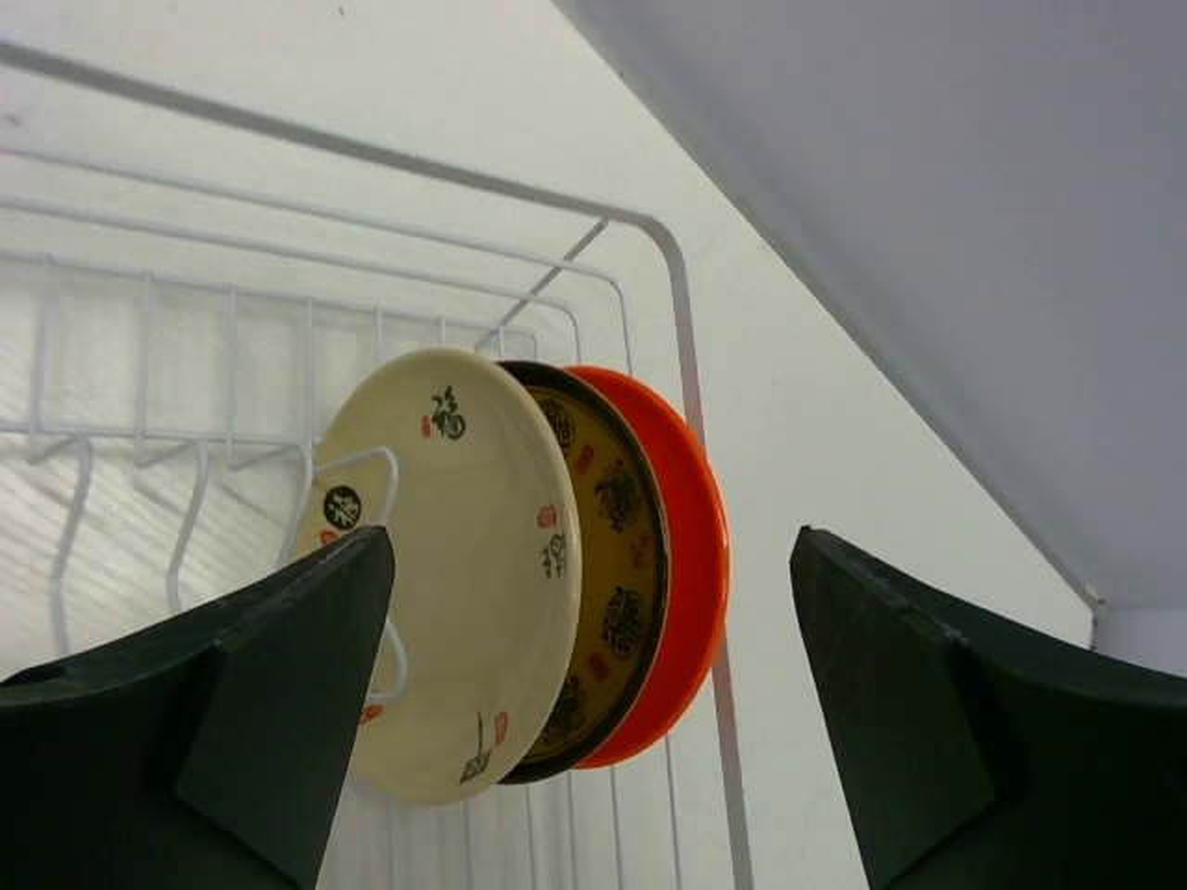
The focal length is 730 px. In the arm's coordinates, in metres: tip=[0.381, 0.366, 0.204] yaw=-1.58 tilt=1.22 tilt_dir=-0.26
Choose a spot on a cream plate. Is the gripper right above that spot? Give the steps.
Cream plate: at (464, 575)
Spot straight below the gripper: (333, 603)
Offset right in the image ≈ 0.019 m
Offset up in the image ≈ 0.004 m
Image right, in the arm's axes = (cos(yaw), sin(yaw)) = (cos(-1.58), sin(-1.58)) = (-0.009, -1.000)
Image up, in the arm's axes = (-sin(yaw), cos(yaw)) = (1.000, -0.009)
Move = offset right · image right + offset up · image up = 0.019 · (-0.009, -1.000) + 0.004 · (1.000, -0.009) = (0.004, -0.019) m
Goal = tip + move = (0.381, 0.366) + (0.004, -0.019) = (0.385, 0.347) m
Distance to move = √(0.004² + (-0.019)²) = 0.019 m
Lined up (within 0.02 m)? 0.019 < 0.02, so yes
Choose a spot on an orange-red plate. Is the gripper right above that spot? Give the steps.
Orange-red plate: at (690, 538)
Spot straight below the gripper: (333, 603)
Offset right in the image ≈ 0.078 m
Offset up in the image ≈ 0.016 m
Image right, in the arm's axes = (cos(yaw), sin(yaw)) = (cos(-1.58), sin(-1.58)) = (-0.009, -1.000)
Image up, in the arm's axes = (-sin(yaw), cos(yaw)) = (1.000, -0.009)
Move = offset right · image right + offset up · image up = 0.078 · (-0.009, -1.000) + 0.016 · (1.000, -0.009) = (0.015, -0.078) m
Goal = tip + move = (0.381, 0.366) + (0.015, -0.078) = (0.396, 0.288) m
Distance to move = √(0.015² + (-0.078)²) = 0.079 m
Lined up (within 0.02 m)? 0.079 ≥ 0.02, so no
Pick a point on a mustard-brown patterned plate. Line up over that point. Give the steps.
Mustard-brown patterned plate: at (622, 557)
Spot straight below the gripper: (333, 603)
Offset right in the image ≈ 0.063 m
Offset up in the image ≈ 0.011 m
Image right, in the arm's axes = (cos(yaw), sin(yaw)) = (cos(-1.58), sin(-1.58)) = (-0.009, -1.000)
Image up, in the arm's axes = (-sin(yaw), cos(yaw)) = (1.000, -0.009)
Move = offset right · image right + offset up · image up = 0.063 · (-0.009, -1.000) + 0.011 · (1.000, -0.009) = (0.010, -0.063) m
Goal = tip + move = (0.381, 0.366) + (0.010, -0.063) = (0.391, 0.303) m
Distance to move = √(0.010² + (-0.063)²) = 0.064 m
Lined up already (within 0.02 m)? 0.064 ≥ 0.02, so no
